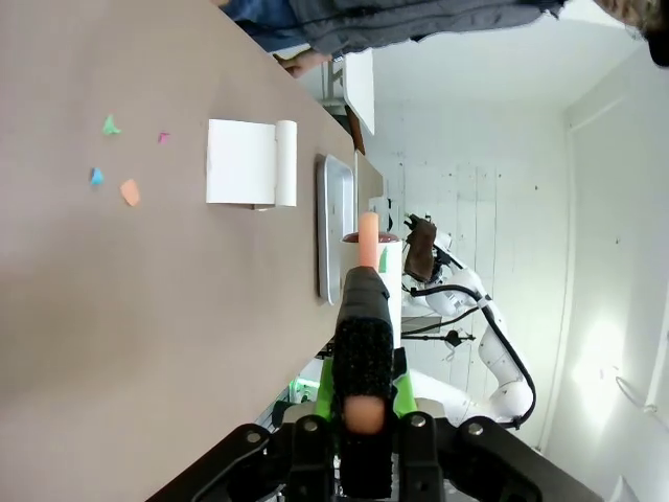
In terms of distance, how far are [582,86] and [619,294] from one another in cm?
178.5

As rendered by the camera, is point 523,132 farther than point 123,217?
Yes

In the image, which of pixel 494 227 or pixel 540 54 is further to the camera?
pixel 494 227

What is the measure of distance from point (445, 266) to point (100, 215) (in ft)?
3.502

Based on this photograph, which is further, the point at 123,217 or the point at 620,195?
the point at 620,195

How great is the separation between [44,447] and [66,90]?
10.60 inches

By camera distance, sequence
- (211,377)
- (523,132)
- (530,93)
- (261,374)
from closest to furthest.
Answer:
1. (211,377)
2. (261,374)
3. (530,93)
4. (523,132)

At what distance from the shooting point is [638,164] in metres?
2.048

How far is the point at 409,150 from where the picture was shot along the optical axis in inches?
148.75

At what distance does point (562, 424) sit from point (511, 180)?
103.65 inches

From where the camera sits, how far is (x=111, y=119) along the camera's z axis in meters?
0.273

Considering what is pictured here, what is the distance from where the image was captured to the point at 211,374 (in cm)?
43.7

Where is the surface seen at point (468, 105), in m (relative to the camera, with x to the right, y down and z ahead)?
(1.382, -1.554, 3.522)

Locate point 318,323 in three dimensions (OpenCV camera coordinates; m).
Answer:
(-0.037, 0.157, 0.878)

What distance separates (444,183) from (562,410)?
2.745 m

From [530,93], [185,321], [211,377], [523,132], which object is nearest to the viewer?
[185,321]

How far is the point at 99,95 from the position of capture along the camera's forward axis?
25.4 cm

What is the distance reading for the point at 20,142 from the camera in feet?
0.613

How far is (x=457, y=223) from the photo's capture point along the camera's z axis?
12.198ft

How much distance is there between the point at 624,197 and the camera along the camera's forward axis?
2.301m

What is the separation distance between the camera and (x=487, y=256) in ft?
12.015

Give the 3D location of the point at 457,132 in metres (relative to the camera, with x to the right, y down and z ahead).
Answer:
(1.257, -1.268, 3.601)

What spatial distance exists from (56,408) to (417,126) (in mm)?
3945
